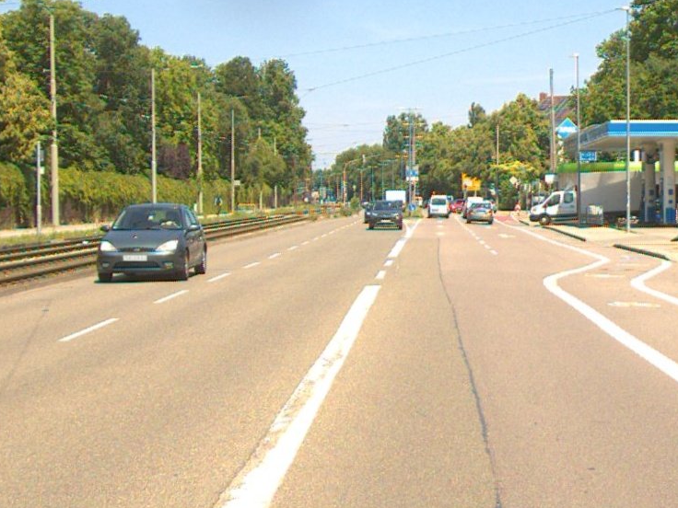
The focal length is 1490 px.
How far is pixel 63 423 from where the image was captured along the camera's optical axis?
10.8 meters

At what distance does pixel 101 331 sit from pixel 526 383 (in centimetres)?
724

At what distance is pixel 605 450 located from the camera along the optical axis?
904cm

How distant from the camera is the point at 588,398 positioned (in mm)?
11391

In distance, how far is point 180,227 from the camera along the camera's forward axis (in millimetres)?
30600

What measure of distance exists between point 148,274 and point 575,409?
808 inches

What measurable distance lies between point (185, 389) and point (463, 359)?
10.2ft

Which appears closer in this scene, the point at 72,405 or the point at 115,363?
the point at 72,405

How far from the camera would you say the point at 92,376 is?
44.4ft

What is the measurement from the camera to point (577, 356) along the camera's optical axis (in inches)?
570

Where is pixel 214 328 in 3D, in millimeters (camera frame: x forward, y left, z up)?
(18135, 1471, -841)

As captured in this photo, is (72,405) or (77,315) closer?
(72,405)

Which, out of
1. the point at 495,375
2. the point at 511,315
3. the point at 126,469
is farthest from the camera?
the point at 511,315

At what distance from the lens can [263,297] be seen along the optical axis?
23.2 m

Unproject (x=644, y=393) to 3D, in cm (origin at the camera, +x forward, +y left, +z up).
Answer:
(1168, -242, -107)

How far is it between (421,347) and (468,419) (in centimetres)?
520

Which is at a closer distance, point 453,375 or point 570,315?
point 453,375

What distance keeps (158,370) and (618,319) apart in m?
7.16

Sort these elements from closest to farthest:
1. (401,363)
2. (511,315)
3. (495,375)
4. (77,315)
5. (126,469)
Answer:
1. (126,469)
2. (495,375)
3. (401,363)
4. (511,315)
5. (77,315)

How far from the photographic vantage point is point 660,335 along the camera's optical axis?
16789 millimetres

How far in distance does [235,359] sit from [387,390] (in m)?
3.04

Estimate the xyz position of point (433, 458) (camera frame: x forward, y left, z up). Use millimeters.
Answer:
(8917, -565, -1166)

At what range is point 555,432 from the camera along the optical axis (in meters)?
9.71
